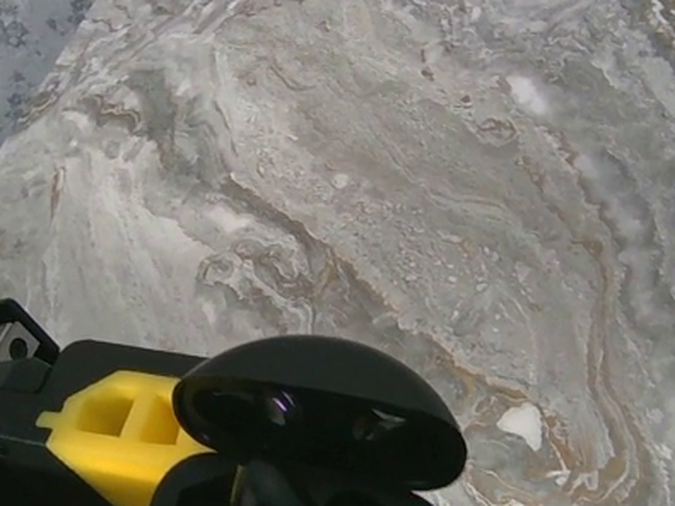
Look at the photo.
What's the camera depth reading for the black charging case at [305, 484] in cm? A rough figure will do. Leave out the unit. 11
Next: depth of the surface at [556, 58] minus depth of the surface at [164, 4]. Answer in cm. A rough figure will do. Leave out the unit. -19
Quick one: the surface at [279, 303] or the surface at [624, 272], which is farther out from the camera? surface at [279, 303]
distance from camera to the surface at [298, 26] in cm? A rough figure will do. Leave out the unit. 48
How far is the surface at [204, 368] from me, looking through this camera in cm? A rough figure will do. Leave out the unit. 11
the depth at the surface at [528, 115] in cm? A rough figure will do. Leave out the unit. 38
